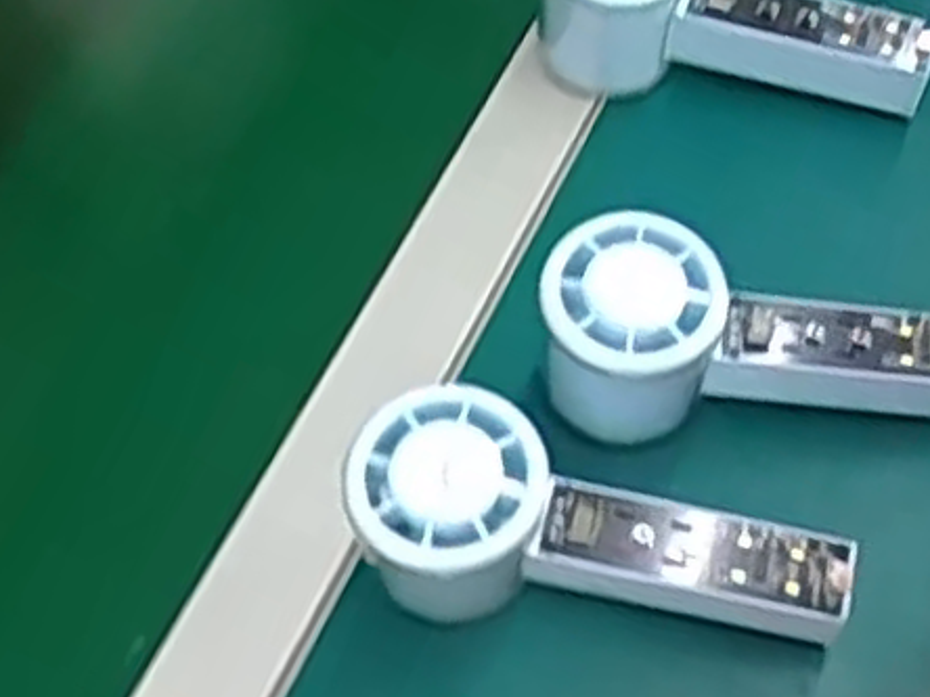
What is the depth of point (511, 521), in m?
0.392
